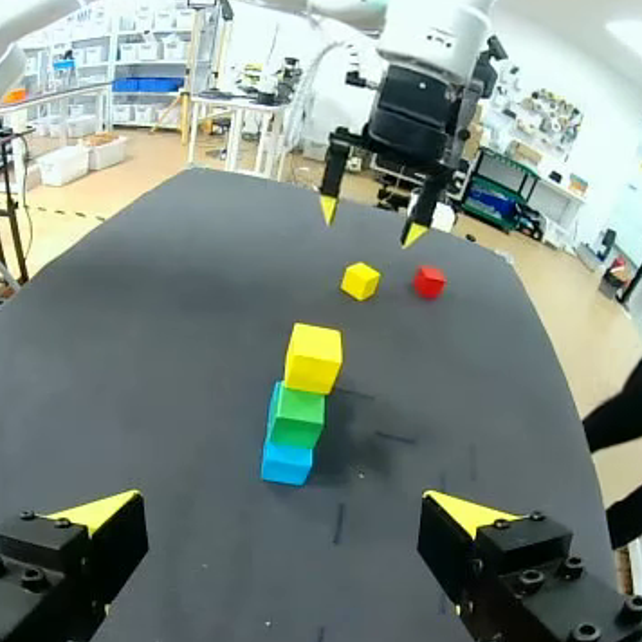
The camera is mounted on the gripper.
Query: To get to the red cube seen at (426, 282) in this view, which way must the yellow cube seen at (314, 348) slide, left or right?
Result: right
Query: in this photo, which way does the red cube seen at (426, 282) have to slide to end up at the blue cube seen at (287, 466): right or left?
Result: left
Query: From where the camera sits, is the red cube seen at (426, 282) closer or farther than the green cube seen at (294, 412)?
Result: farther
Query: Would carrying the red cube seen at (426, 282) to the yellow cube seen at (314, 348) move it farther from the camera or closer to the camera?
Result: closer
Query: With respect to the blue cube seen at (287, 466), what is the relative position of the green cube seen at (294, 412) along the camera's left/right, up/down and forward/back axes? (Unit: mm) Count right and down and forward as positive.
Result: 5, -38, -12
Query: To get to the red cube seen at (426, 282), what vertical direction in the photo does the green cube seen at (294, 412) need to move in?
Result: up
